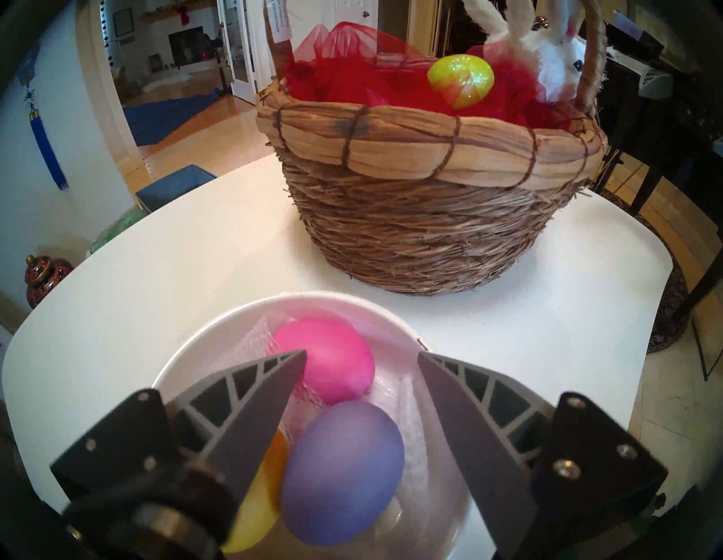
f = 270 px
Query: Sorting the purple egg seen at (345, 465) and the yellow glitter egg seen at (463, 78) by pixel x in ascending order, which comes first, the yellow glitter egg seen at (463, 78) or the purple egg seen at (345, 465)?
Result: the purple egg
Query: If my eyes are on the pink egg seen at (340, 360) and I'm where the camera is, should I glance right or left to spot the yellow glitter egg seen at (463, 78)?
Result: right
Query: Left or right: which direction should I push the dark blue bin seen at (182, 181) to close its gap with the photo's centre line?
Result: right
